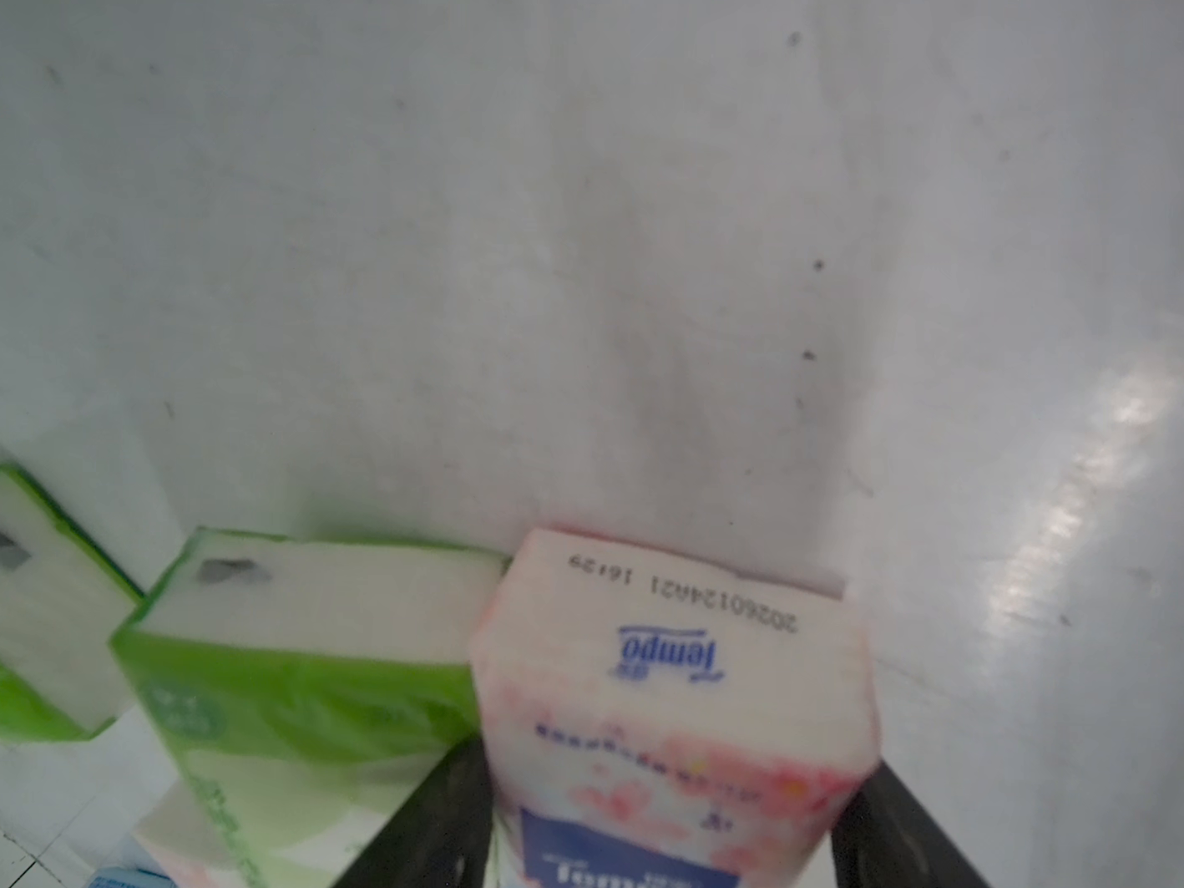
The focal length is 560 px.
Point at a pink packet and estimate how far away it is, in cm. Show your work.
Pixel: (662, 672)
Edges: (480, 708), (848, 802)
Span in pixels = sqrt((848 - 480)^2 + (802 - 708)^2) = 380 px
Actual span: about 5.1 cm
Depth = focal length * actual span / span in pixels = 560 * 5.1 / 380 = 7.5 cm
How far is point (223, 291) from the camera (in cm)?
8.2
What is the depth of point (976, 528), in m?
0.076
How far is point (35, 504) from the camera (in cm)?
11.5
